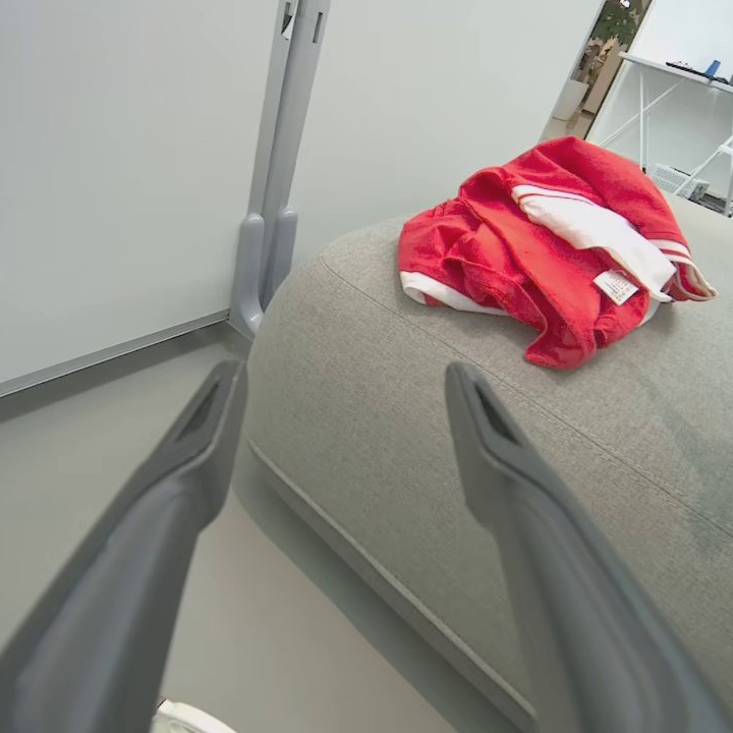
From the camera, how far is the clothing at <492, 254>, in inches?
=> 14.6 inches.
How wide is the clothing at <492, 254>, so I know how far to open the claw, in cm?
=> 18.6 centimeters.
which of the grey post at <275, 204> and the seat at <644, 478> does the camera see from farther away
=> The grey post.
